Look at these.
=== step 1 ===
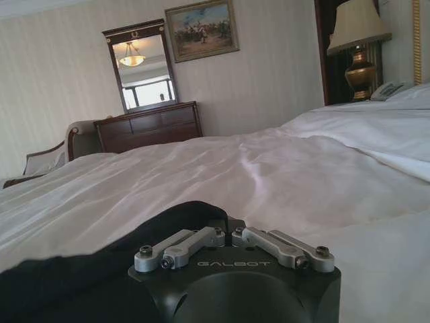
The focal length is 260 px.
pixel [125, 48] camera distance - 305 cm
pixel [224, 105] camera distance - 322 cm
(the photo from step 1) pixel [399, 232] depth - 24 cm
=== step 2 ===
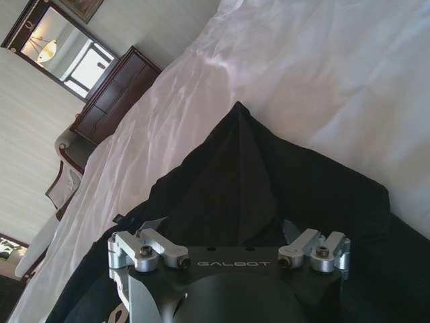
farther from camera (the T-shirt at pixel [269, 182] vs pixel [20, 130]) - pixel [20, 130]
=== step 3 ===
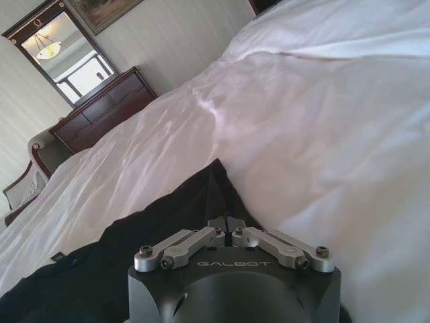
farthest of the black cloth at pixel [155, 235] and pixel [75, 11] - pixel [75, 11]
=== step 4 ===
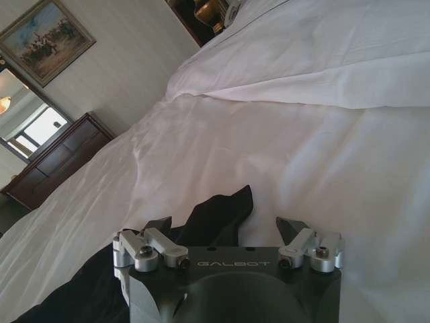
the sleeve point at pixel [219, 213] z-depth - 22 cm
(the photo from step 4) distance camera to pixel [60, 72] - 287 cm
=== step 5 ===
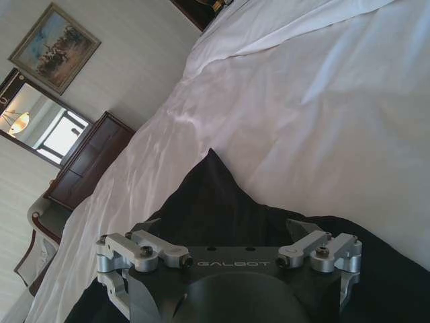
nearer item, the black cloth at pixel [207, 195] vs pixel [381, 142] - pixel [381, 142]
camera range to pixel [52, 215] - 279 cm
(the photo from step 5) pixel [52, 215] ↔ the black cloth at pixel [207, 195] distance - 299 cm
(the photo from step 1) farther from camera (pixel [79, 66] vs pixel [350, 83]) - pixel [79, 66]
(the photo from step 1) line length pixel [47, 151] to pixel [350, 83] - 337 cm
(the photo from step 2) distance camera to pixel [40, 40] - 279 cm
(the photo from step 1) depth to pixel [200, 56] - 310 cm
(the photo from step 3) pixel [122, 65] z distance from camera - 306 cm
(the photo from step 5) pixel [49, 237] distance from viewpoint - 262 cm
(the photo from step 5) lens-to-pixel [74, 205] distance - 287 cm
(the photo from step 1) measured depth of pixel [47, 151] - 322 cm
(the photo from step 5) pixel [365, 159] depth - 22 cm
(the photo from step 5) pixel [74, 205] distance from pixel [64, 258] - 215 cm
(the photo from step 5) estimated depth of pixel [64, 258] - 96 cm
